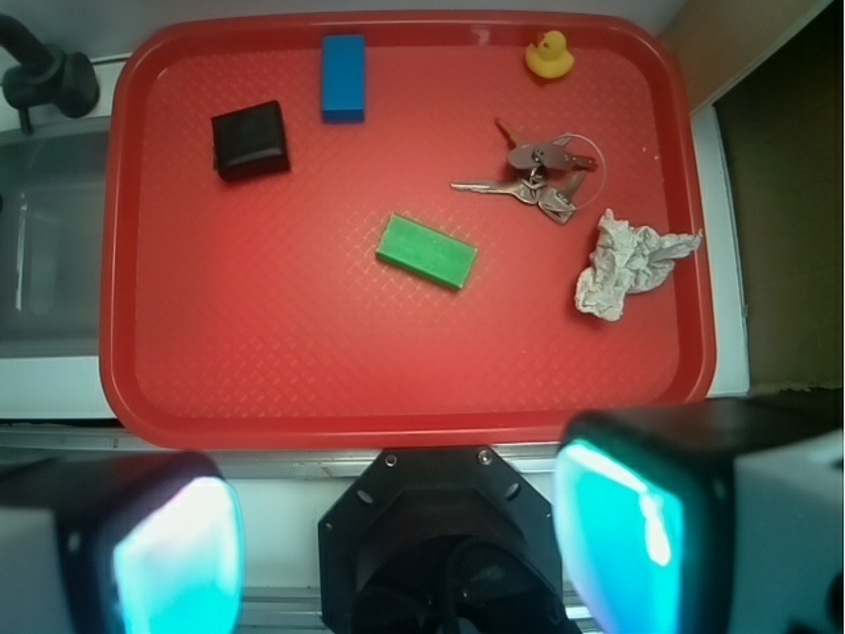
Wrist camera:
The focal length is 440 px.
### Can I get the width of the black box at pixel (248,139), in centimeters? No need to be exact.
Looks like 5 centimeters.

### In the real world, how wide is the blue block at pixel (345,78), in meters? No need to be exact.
0.03 meters, roughly.

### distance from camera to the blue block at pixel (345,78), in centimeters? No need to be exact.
About 30 centimeters.

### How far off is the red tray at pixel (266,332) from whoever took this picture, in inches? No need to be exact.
That's 11 inches.

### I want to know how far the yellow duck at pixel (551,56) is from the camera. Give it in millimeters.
Roughly 297 millimeters from the viewpoint.

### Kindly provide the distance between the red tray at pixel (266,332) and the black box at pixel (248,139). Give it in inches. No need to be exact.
Looks like 5 inches.

